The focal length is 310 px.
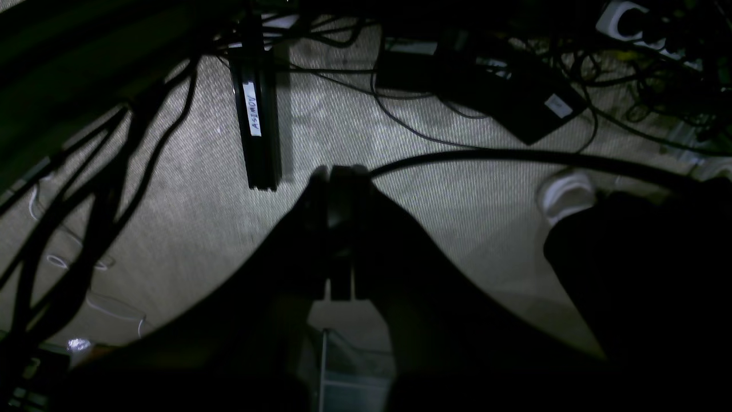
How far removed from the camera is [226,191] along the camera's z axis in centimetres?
74.0

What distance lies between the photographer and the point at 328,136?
0.635 m

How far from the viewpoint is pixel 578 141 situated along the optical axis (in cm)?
60.4

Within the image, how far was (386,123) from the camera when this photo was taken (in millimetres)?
613

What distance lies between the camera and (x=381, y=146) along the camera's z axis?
0.646 metres

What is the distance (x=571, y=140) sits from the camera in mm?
604

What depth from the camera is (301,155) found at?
66.6 centimetres

